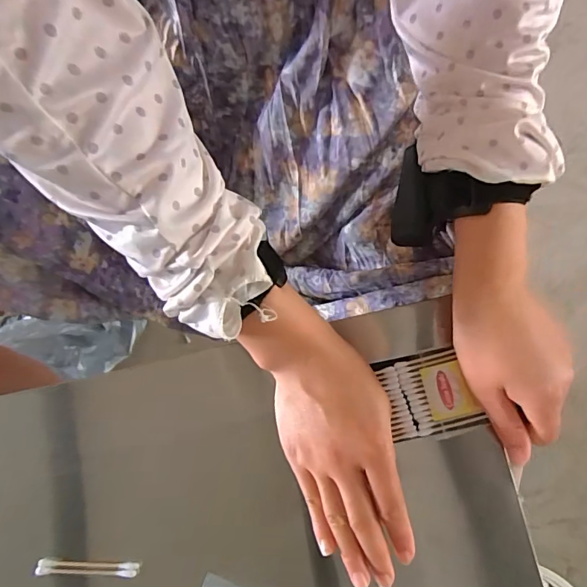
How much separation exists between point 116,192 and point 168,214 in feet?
0.086

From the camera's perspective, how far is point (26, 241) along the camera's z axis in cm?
42.5

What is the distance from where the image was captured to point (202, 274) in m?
0.258

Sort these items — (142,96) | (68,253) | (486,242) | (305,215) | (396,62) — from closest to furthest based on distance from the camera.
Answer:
(142,96)
(486,242)
(396,62)
(305,215)
(68,253)

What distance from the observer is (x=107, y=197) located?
245 mm

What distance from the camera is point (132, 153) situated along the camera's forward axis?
0.802 ft

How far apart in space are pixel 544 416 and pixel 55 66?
0.325 m

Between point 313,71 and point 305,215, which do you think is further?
point 305,215

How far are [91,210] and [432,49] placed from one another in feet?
0.720

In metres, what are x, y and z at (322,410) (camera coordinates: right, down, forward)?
(0.020, 0.077, 0.282)

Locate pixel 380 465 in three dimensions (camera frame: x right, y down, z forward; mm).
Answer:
(56, 110, 269)

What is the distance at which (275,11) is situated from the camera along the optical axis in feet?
1.137

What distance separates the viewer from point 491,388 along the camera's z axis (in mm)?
279

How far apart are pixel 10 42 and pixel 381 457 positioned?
0.907 feet

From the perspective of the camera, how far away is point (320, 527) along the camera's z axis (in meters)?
0.286

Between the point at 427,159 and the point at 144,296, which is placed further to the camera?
the point at 144,296

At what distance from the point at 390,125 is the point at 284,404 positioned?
221mm

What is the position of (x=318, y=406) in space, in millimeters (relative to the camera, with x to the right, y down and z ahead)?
(17, 74, 283)

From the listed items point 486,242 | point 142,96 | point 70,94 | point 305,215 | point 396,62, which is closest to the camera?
point 70,94

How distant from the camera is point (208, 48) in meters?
0.360

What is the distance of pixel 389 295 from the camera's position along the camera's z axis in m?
0.373

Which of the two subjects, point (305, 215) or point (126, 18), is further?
point (305, 215)

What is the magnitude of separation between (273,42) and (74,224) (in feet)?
0.741
